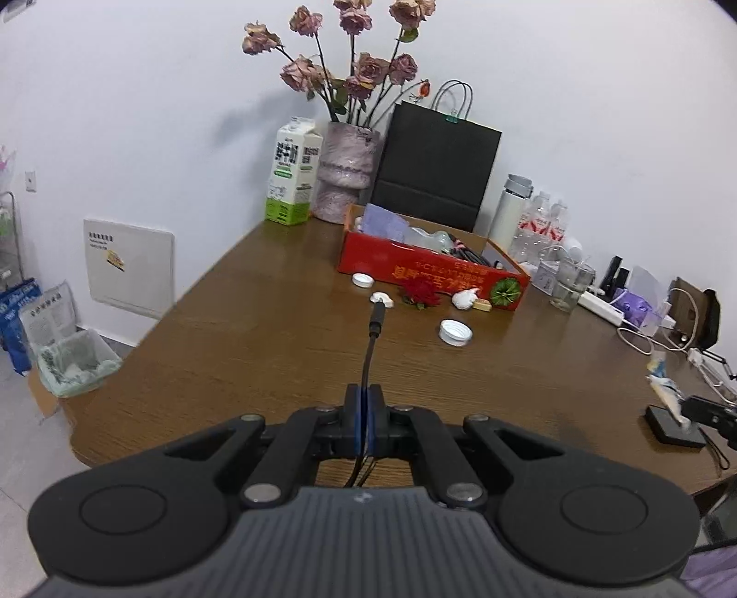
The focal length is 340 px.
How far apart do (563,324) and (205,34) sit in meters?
1.156

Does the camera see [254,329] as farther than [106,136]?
No

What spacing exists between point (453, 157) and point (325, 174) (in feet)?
0.972

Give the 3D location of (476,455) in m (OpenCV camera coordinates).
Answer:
(0.029, 0.039, 0.082)

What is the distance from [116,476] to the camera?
52mm

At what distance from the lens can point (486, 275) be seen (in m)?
0.543

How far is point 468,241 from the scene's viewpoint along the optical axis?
751 mm

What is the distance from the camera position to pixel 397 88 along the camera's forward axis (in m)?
0.728

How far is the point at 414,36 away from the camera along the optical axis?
1.569 ft

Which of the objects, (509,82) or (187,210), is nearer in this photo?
(509,82)

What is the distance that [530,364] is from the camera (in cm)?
43.4

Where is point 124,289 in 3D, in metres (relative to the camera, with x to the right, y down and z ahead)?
(-0.868, -0.067, 1.022)

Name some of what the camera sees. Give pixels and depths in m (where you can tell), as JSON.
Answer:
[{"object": "black cable", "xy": [369, 343]}, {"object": "worktop", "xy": [258, 335], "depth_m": 0.359}]

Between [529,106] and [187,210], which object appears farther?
[187,210]

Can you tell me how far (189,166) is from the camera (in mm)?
842

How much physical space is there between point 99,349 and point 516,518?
1104 mm

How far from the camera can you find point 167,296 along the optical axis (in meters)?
1.033

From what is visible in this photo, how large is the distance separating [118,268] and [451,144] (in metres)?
1.129
